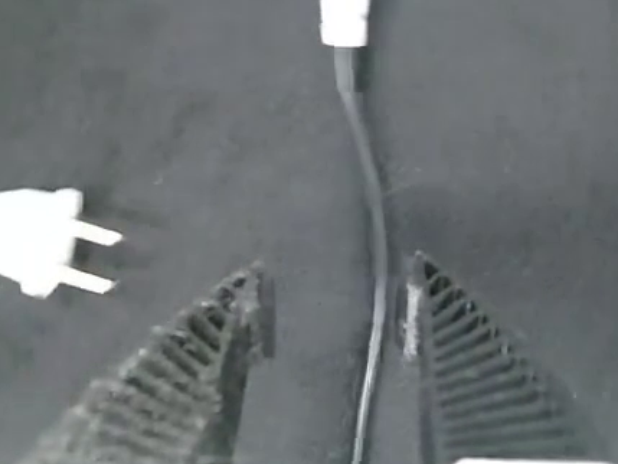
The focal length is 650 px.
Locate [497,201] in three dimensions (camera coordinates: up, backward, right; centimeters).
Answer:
(0.8, -16.7, 4.9)

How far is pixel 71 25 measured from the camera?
0.521 ft

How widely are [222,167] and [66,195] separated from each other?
0.04m

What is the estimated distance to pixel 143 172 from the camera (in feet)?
0.54

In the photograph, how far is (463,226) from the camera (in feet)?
0.55

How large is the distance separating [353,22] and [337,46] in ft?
0.04

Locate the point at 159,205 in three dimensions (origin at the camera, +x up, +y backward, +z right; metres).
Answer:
(0.007, -0.166, -0.038)

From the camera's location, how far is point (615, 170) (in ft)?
0.55

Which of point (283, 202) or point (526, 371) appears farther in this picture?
point (283, 202)

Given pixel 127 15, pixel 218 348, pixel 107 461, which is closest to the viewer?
pixel 107 461

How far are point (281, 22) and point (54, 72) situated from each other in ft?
0.19

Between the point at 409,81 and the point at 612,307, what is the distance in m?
0.08

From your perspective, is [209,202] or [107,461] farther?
[209,202]

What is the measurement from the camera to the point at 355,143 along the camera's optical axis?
164 millimetres

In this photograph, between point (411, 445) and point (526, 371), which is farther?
point (411, 445)

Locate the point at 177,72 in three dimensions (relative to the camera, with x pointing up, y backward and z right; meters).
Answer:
(0.039, -0.161, -0.032)

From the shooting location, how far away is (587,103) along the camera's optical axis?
6.46 inches

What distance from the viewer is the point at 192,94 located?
16.2 cm

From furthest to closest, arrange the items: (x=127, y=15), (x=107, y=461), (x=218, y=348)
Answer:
(x=127, y=15) → (x=218, y=348) → (x=107, y=461)

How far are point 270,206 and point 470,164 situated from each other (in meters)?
0.05

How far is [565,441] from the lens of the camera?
86 millimetres

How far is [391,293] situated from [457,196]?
30 mm

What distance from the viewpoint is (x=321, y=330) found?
6.74 inches
